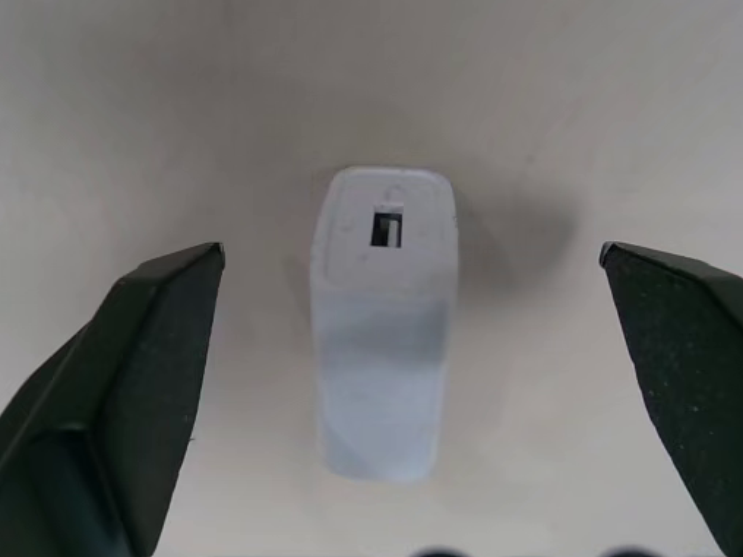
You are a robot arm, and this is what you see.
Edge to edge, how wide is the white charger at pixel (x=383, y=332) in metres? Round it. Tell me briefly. Somewhere near 0.02m.
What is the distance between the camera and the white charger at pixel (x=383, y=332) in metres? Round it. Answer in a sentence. It's roughly 0.09m from the lens.
